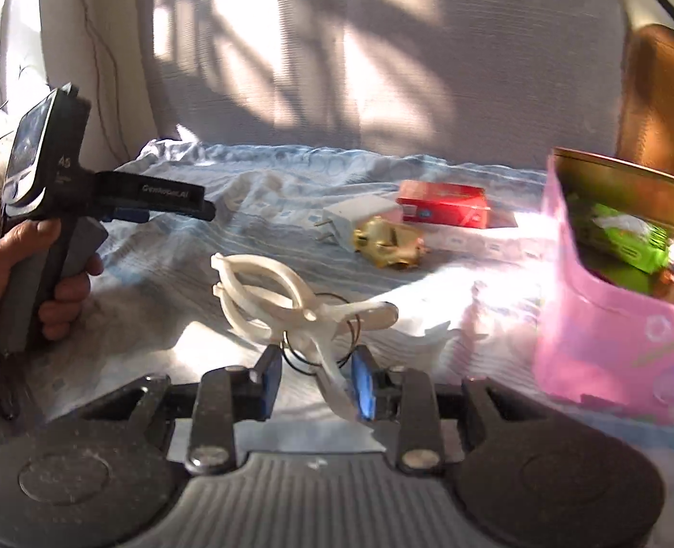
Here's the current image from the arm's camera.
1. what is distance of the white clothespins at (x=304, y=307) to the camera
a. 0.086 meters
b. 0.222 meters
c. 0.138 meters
c. 0.138 meters
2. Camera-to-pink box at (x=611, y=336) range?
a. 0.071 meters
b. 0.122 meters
b. 0.122 meters
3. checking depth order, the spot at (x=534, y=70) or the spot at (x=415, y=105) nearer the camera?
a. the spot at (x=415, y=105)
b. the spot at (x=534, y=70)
b. the spot at (x=534, y=70)
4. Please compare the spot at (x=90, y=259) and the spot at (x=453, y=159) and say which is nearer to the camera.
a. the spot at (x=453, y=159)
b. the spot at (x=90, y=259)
b. the spot at (x=90, y=259)
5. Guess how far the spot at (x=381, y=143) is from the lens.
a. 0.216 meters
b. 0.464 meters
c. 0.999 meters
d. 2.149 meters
b. 0.464 meters
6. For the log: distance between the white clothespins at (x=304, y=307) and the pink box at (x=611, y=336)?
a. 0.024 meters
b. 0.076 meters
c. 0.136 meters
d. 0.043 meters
c. 0.136 meters
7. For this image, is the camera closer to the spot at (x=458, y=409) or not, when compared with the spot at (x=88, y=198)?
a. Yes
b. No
a. Yes
